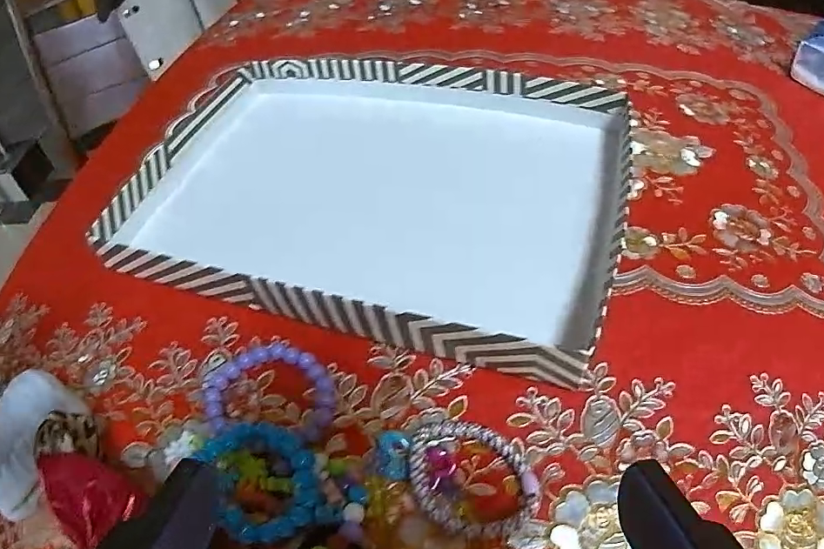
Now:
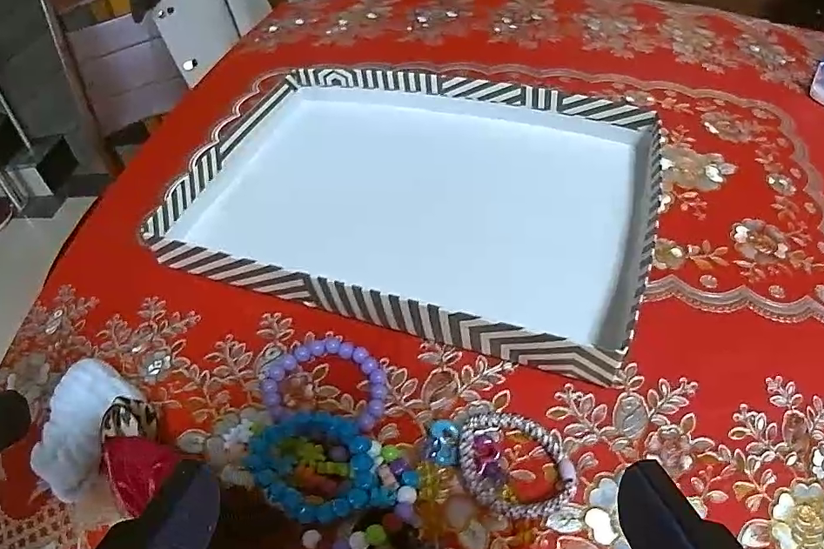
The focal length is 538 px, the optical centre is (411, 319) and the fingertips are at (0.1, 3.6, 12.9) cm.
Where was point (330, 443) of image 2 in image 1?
[273, 457]
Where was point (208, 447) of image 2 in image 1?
[151, 462]
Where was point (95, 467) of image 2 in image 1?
[39, 484]
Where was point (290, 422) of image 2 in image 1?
[232, 434]
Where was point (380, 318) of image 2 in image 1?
[326, 321]
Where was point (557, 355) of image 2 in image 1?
[517, 357]
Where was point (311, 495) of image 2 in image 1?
[253, 513]
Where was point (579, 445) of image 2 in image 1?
[543, 455]
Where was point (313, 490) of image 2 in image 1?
[256, 507]
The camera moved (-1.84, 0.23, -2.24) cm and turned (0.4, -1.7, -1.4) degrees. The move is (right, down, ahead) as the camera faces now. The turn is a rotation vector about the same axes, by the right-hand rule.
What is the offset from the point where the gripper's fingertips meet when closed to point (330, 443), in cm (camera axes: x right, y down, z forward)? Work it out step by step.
Match in image 1: (273, 457)
Lens distortion: too large to triangulate
Depth ≈ 27.0 cm
Right of the camera ≈ -4.2 cm
Down from the camera ≈ 6.4 cm
Offset = (right, down, depth) − fingertips = (-4.2, 6.4, 27.0) − (0.1, 3.6, 12.9) = (-4.3, 2.8, 14.1) cm
Would the fingertips close on that exact spot? no
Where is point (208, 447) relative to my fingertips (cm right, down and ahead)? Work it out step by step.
Match in image 1: (151, 462)
Lens distortion: too large to triangulate
Depth ≈ 28.3 cm
Right of the camera ≈ -11.5 cm
Down from the camera ≈ 7.2 cm
Offset = (right, down, depth) − fingertips = (-11.5, 7.2, 28.3) − (0.1, 3.6, 12.9) = (-11.6, 3.6, 15.4) cm
Would the fingertips close on that exact spot? no
